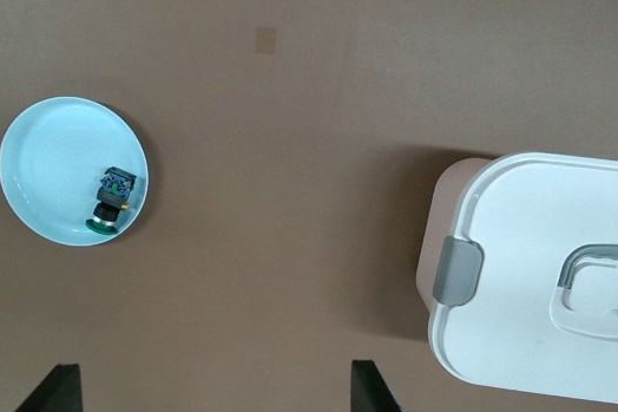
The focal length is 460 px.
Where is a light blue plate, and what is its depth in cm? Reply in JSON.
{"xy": [59, 146], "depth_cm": 55.6}
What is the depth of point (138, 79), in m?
0.539
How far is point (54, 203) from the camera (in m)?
0.571
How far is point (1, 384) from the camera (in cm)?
64.4
